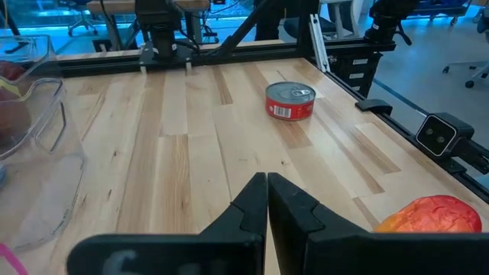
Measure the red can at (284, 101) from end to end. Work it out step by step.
True size ~ 7.7 cm
Opposite edges: (266, 101), (313, 101)
Size in the image = 313 - 266 = 47 px
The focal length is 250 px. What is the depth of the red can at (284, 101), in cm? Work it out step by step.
Depth = focal length * true size / size in the image = 250 * 7.7 / 47 = 41.0 cm
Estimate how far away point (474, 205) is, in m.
0.270
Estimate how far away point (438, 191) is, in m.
0.286
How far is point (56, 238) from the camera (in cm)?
24.1
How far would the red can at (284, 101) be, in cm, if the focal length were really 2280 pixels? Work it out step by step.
Depth = focal length * true size / size in the image = 2280 * 7.7 / 47 = 373.5 cm
